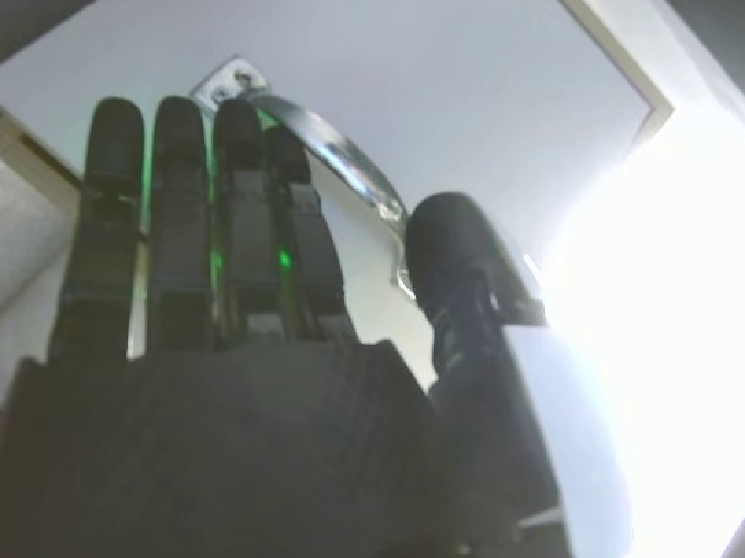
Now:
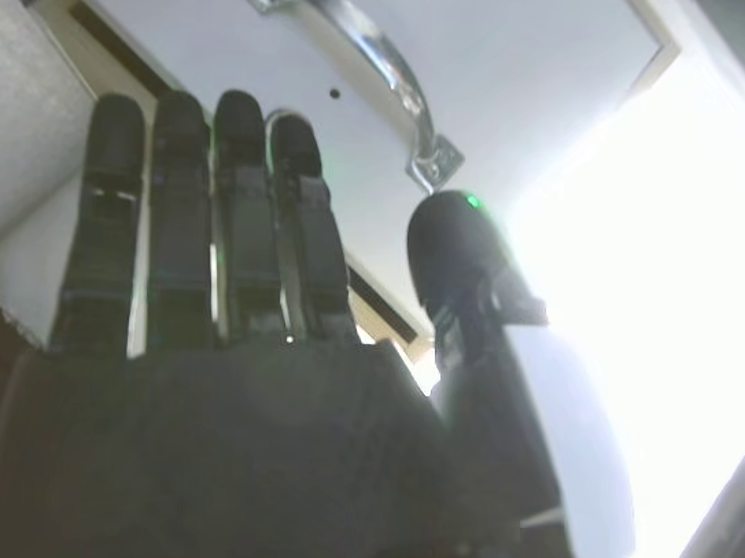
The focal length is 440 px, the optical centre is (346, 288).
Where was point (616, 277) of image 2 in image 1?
[618, 320]
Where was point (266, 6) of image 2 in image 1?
hidden
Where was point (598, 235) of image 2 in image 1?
[598, 277]
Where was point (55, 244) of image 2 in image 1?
[39, 329]
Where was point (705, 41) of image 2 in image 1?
[700, 66]
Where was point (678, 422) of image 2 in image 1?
[689, 463]
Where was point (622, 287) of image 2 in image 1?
[624, 329]
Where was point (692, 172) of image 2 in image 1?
[692, 204]
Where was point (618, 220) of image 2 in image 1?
[617, 260]
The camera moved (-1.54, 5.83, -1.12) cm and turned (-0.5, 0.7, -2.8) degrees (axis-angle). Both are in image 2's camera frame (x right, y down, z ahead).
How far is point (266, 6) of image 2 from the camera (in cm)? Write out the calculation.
Same point in image 1: hidden, so can't triangulate
Depth ≈ 22.1 cm
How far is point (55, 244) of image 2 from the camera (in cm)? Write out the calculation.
Same point in image 1: (39, 329)
Lens distortion: too large to triangulate
Depth ≈ 37.9 cm
